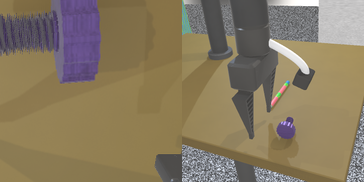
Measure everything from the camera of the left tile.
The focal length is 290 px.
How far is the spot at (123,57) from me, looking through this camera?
5.4 in
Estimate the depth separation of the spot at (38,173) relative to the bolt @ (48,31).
2.4 in
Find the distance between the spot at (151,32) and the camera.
5.3 in
